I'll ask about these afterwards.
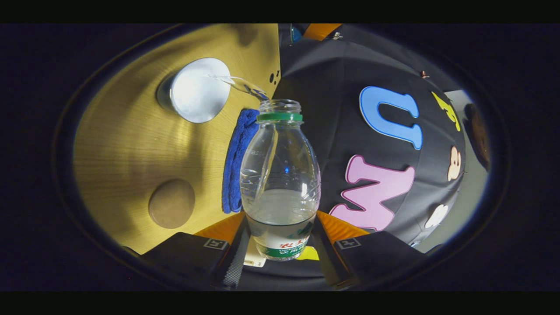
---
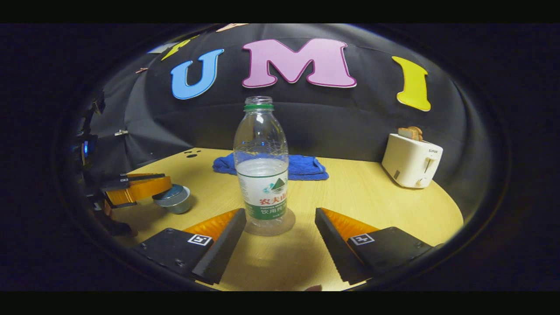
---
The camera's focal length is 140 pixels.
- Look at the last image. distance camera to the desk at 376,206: 0.239 meters.
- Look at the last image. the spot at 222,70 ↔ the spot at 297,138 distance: 0.411 meters.
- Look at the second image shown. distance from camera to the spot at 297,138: 0.502 meters.
